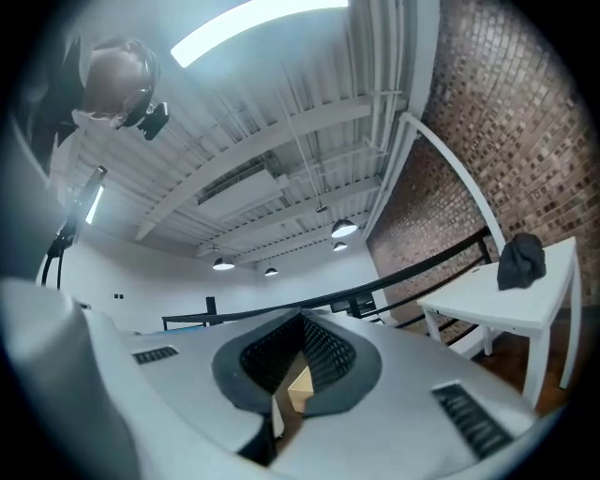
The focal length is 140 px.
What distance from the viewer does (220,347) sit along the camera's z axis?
0.169ft
